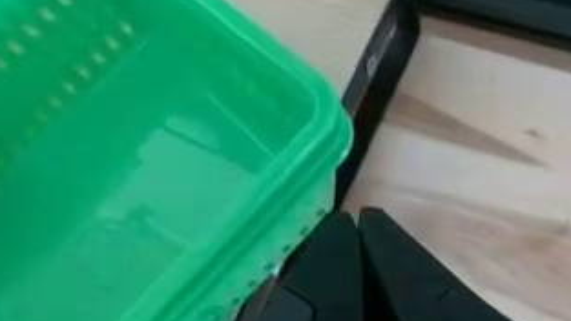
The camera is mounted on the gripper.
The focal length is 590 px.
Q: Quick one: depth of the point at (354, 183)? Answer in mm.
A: 234 mm.
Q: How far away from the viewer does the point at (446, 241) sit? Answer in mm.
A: 217 mm.
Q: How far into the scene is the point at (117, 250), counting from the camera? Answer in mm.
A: 206 mm.
